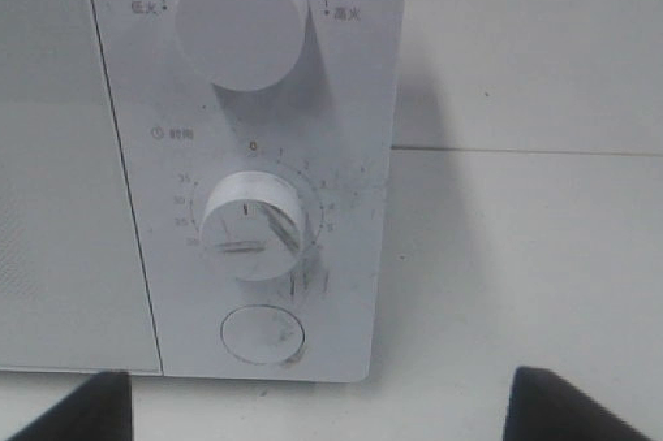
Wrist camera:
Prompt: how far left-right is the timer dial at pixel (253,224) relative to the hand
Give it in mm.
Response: 20 millimeters to the left

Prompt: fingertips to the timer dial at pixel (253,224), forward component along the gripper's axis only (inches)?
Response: about 4.3 inches

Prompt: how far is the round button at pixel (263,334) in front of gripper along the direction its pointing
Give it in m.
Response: about 0.145 meters

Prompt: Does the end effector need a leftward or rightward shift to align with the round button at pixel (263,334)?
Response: left

